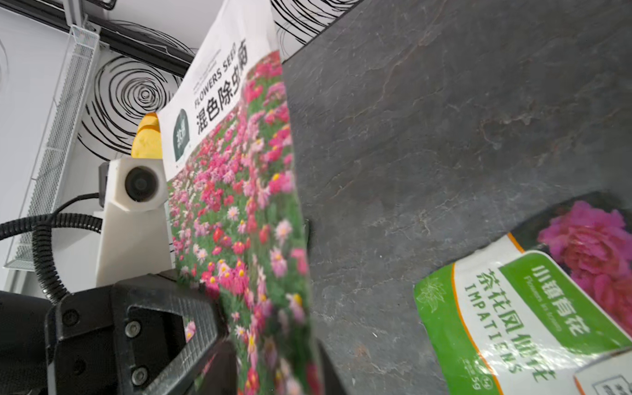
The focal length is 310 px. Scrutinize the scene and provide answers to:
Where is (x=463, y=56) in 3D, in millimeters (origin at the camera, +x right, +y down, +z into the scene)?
(137, -126, 310)

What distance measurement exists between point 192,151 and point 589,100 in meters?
0.259

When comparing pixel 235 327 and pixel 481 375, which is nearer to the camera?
pixel 235 327

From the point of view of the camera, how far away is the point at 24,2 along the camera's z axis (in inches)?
21.07

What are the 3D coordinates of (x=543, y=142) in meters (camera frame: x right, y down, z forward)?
(0.161, -0.038, 0.247)

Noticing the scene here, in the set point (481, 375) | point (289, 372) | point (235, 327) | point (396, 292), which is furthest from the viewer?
point (396, 292)

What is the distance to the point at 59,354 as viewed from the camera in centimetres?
14.1

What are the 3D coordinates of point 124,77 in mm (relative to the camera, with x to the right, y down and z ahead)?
(-461, -271, 669)

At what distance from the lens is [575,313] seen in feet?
0.709

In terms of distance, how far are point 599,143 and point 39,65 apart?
2.856 ft

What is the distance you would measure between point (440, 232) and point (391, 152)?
0.102 meters

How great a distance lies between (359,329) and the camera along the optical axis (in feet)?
1.126

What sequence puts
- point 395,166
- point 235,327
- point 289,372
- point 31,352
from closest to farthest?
point 289,372 → point 235,327 → point 31,352 → point 395,166

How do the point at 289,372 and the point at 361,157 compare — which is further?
the point at 361,157

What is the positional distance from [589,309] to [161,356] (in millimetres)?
246

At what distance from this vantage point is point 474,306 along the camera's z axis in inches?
10.16

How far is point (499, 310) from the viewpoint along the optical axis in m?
0.245

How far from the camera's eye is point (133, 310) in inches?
6.00

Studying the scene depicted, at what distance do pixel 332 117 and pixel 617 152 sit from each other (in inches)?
11.99

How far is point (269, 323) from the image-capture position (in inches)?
3.97

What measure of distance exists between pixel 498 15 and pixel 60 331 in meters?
0.386

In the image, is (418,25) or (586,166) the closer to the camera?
(586,166)

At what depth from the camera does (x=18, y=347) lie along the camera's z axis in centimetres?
17.5
